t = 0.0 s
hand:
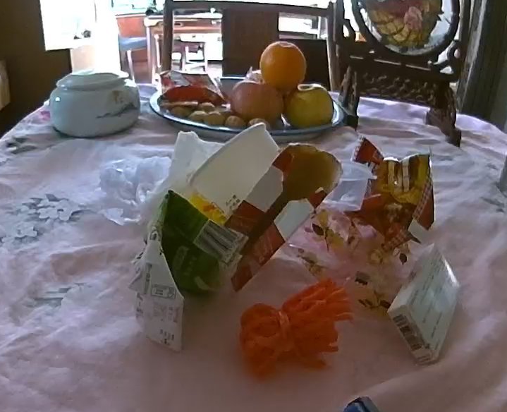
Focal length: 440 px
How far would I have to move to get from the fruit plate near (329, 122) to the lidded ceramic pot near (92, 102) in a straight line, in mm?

343 millimetres.

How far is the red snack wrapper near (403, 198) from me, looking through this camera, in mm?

321 millimetres.

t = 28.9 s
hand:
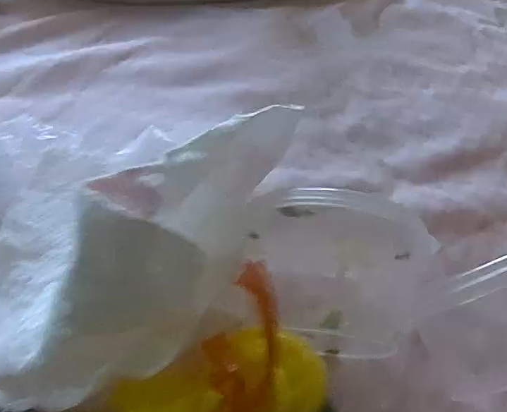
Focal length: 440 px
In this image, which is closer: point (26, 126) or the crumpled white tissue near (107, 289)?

The crumpled white tissue near (107, 289).

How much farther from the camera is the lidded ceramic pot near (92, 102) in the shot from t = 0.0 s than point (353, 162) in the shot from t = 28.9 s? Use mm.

386 millimetres.

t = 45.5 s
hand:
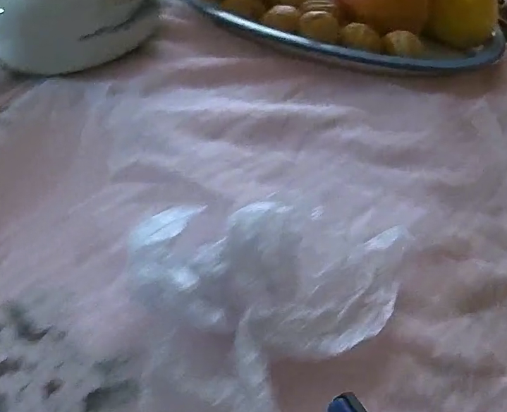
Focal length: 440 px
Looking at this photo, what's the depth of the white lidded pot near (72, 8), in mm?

242 millimetres.

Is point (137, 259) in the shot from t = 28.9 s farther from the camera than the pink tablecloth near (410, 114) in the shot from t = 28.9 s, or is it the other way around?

The pink tablecloth near (410, 114) in the shot from t = 28.9 s.

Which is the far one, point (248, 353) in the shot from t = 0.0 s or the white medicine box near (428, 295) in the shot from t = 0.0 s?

The white medicine box near (428, 295) in the shot from t = 0.0 s.

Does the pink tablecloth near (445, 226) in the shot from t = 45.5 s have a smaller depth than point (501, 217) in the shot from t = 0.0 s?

Yes.

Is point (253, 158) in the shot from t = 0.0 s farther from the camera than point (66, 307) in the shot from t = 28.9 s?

Yes.

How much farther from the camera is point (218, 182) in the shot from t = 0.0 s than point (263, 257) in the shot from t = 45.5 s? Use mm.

170 millimetres.

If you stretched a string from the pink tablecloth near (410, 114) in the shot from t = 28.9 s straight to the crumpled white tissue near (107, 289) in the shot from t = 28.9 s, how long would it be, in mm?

172 millimetres.

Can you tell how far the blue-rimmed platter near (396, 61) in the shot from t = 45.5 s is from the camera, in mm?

275 millimetres.

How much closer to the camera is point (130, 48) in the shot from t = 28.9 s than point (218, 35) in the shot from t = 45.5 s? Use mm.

93 millimetres.

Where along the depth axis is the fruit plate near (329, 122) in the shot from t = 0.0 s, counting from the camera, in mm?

647 millimetres.

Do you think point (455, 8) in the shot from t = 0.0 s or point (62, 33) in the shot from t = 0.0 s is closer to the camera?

Point (455, 8) in the shot from t = 0.0 s.

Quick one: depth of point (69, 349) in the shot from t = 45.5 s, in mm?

149 millimetres.

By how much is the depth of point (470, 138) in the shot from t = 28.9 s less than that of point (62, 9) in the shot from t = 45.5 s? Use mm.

51 millimetres.

